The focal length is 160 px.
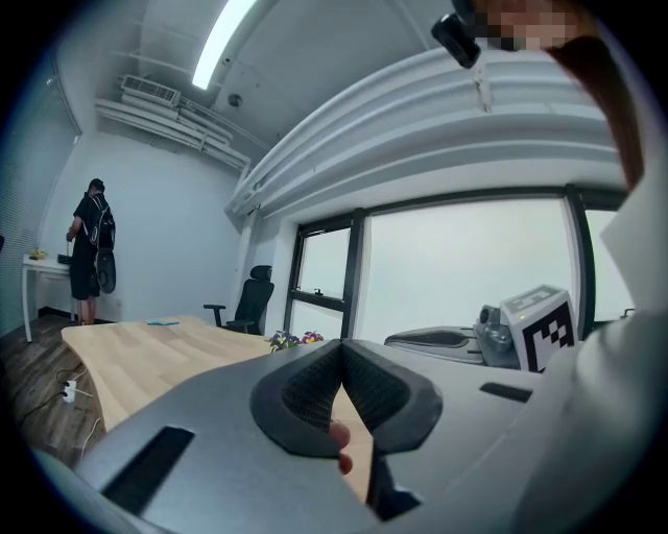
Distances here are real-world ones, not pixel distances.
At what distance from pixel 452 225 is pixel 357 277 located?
2.736ft

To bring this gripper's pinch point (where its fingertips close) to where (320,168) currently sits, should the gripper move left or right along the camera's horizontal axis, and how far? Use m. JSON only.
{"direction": "left", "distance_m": 0.143}

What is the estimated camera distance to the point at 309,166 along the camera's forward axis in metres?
1.113

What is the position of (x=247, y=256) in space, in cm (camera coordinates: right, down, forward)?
(-128.1, -13.4, 209.1)

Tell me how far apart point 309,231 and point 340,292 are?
837mm

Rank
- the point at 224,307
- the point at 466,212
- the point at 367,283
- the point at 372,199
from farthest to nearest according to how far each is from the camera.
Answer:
the point at 224,307 > the point at 367,283 > the point at 372,199 > the point at 466,212

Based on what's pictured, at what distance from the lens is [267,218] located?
2.083m

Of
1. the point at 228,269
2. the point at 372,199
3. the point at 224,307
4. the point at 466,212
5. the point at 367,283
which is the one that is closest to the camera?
the point at 466,212

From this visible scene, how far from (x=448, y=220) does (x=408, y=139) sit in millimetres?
624

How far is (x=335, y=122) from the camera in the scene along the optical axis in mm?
820

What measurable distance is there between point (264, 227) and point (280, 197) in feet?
1.814

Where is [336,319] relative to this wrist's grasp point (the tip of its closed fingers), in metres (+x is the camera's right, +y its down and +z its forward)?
(-0.010, 0.453, 1.308)

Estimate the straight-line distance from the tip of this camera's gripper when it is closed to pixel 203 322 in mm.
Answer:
1062

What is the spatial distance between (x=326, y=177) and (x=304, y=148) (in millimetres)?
324

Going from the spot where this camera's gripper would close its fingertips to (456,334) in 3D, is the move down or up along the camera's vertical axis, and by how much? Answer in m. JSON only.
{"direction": "down", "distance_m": 0.028}

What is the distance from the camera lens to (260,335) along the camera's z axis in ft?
4.480

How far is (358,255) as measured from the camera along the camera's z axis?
1.318m

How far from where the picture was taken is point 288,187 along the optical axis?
59.72 inches

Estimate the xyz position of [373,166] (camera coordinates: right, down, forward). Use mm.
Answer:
(269, -738, 1043)

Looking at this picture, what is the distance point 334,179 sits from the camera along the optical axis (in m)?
1.283

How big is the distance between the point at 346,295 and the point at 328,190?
0.945 meters

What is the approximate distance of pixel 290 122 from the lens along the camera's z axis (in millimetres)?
1732

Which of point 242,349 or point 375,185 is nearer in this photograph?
point 242,349

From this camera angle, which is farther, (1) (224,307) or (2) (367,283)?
(1) (224,307)

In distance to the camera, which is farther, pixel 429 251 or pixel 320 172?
pixel 320 172

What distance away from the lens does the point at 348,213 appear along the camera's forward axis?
1492 millimetres

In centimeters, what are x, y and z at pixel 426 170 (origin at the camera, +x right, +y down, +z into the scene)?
(53.5, -56.9, 78.5)
